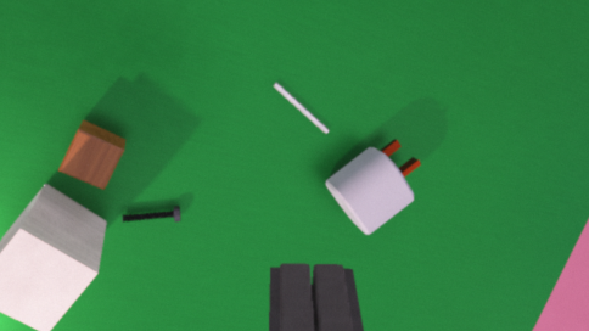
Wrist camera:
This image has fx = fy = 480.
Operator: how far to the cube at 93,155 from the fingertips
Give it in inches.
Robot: 8.0in.
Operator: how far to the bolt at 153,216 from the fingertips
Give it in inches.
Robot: 8.8in.
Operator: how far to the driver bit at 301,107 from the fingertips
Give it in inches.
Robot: 8.8in.
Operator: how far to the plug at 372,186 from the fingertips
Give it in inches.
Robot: 8.3in.
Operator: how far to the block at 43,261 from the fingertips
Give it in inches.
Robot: 7.3in.
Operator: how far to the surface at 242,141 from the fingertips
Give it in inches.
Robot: 8.7in.
